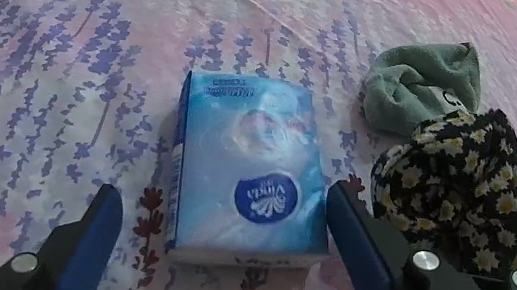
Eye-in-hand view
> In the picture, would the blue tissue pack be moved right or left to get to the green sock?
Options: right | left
right
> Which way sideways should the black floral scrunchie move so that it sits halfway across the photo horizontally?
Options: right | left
left
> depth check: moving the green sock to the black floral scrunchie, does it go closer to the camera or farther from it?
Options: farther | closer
closer
